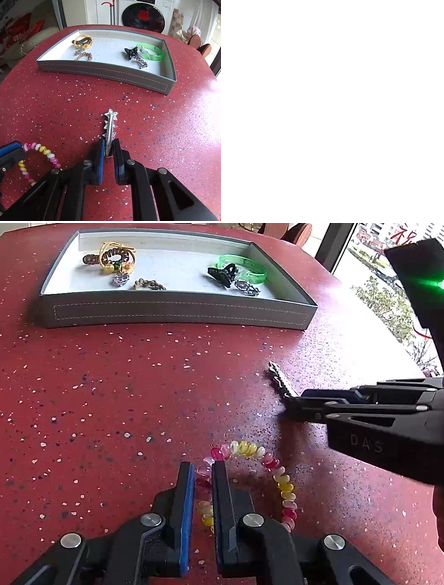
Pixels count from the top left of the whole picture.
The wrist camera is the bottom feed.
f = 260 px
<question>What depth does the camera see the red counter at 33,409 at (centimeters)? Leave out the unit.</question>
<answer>14.7</answer>
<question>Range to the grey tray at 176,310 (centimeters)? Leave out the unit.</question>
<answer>22.7</answer>
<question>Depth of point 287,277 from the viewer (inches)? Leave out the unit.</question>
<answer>12.5</answer>
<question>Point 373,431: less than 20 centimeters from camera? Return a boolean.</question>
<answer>True</answer>
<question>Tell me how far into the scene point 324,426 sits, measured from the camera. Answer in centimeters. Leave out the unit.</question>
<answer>21.1</answer>
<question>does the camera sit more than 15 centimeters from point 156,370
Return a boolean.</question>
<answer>True</answer>
